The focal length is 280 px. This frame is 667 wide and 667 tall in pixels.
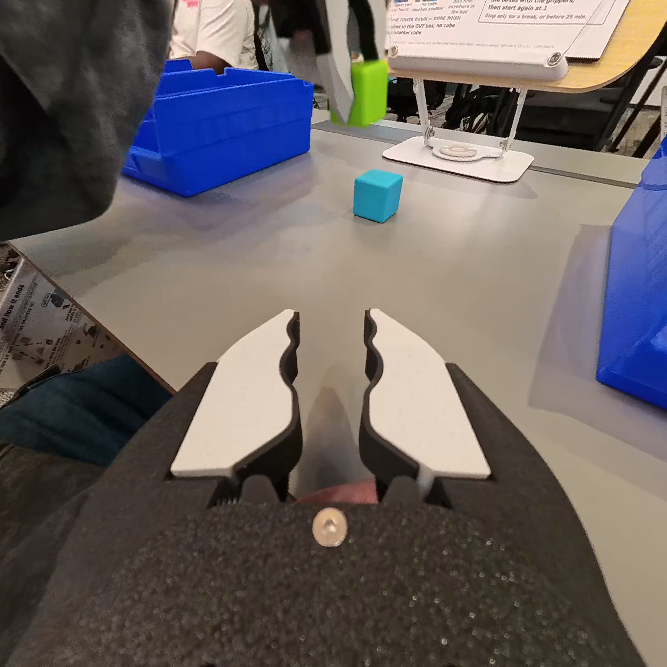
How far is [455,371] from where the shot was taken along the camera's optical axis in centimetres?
9.0

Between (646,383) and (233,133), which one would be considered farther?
(233,133)

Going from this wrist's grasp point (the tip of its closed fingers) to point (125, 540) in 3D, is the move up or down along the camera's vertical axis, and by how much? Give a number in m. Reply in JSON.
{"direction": "down", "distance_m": 0.047}

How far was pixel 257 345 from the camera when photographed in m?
0.100

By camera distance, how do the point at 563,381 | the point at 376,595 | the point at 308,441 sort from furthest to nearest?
the point at 563,381
the point at 308,441
the point at 376,595

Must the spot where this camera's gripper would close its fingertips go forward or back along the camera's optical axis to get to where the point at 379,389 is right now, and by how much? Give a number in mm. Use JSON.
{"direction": "back", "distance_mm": 61}

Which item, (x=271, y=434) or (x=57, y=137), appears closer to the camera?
(x=271, y=434)

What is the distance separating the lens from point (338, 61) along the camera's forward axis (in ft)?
0.731

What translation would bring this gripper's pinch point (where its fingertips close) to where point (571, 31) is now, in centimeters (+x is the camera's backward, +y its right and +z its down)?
(-15.5, 25.5, -31.2)

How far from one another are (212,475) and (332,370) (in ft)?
0.419

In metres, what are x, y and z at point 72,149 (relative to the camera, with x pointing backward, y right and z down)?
(-0.221, -0.206, -0.145)

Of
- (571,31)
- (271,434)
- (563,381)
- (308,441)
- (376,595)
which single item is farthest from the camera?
(571,31)

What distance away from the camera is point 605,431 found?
0.517 feet

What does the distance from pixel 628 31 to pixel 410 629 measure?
511 millimetres

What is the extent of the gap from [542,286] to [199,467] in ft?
0.957

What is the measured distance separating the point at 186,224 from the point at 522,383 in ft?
1.188

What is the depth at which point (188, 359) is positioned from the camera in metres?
0.192

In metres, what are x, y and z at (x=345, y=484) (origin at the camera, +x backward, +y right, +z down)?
(-0.139, 0.006, 0.075)

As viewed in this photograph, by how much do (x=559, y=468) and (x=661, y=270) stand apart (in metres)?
0.125

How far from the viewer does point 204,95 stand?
0.322 m

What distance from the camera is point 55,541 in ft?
0.612

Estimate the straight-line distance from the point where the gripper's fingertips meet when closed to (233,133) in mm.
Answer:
373

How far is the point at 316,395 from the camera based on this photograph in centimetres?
17.4

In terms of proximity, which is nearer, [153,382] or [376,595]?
[376,595]

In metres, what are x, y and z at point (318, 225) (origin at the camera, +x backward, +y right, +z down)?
(-0.323, -0.017, -0.125)

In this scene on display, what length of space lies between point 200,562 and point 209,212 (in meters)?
0.376

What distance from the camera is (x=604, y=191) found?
1.277 feet
